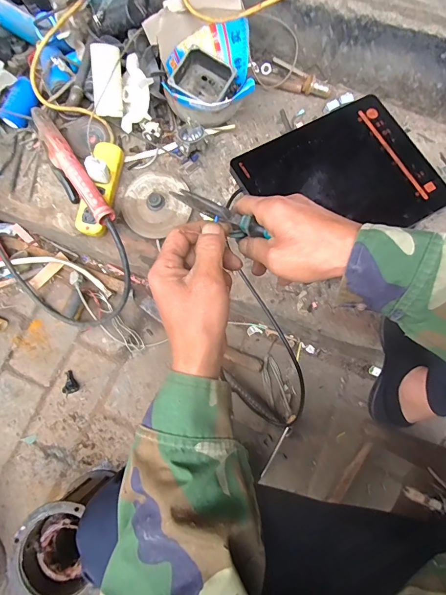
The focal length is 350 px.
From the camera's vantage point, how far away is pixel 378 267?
26.5 cm

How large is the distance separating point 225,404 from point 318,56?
782 millimetres

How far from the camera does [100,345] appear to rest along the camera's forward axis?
846 mm

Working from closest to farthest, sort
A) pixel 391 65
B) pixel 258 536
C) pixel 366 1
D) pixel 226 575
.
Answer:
pixel 226 575 < pixel 258 536 < pixel 366 1 < pixel 391 65

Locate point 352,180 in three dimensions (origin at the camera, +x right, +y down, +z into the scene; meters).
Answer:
(0.250, -0.226, 0.673)

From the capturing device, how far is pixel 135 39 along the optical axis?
0.687 meters

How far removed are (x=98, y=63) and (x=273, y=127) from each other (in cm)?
37.7

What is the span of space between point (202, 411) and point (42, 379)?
69.4 centimetres

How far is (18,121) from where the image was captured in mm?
732

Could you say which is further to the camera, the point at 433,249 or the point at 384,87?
the point at 384,87

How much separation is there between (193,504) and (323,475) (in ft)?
2.098

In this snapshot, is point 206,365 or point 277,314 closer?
point 206,365

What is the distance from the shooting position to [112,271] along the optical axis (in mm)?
882

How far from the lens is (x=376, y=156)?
69.0cm

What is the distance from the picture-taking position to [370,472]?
805 mm

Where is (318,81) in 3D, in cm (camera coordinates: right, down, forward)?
(21.1, -47.7, 77.2)

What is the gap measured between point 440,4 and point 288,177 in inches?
15.90

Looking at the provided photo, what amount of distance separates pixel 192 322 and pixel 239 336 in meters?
0.573

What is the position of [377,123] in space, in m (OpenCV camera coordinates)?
(0.314, -0.354, 0.711)

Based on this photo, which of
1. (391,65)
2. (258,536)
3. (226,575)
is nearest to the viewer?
(226,575)

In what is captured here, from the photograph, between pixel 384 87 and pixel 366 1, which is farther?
pixel 384 87

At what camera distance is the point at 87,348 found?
845 mm

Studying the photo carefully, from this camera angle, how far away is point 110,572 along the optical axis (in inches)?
10.14
